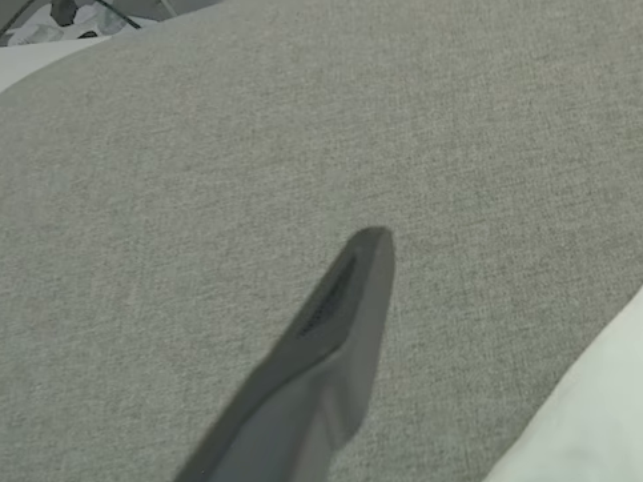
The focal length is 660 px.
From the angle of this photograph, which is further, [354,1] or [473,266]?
[354,1]

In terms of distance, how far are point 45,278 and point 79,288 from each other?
0.017 metres

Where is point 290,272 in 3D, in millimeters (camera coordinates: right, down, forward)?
(-9, 10, 217)

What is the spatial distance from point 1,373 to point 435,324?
5.95 inches

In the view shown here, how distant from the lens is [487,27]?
244 millimetres

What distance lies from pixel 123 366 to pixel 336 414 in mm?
156

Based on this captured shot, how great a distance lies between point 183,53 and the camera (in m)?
0.315

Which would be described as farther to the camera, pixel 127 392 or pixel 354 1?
pixel 354 1

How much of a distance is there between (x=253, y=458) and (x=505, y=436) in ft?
0.352

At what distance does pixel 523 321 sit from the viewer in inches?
6.92

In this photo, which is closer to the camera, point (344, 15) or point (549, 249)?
point (549, 249)

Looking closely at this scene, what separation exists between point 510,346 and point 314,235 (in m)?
0.077

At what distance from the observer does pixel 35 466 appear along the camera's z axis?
8.78 inches

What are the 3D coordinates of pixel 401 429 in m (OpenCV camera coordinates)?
(0.021, 0.050, 0.177)

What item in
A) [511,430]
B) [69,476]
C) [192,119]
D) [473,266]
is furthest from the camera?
[192,119]

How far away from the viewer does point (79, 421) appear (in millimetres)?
224

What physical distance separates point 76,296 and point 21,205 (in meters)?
0.065

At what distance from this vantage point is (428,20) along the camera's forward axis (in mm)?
261

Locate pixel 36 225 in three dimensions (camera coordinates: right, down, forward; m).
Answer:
(-0.107, -0.007, 0.284)

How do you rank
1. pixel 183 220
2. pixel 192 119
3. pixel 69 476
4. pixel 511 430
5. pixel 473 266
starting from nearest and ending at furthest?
pixel 511 430 → pixel 473 266 → pixel 69 476 → pixel 183 220 → pixel 192 119

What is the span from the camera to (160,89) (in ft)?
0.991

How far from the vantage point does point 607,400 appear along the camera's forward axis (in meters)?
0.150

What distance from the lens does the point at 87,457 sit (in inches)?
8.51
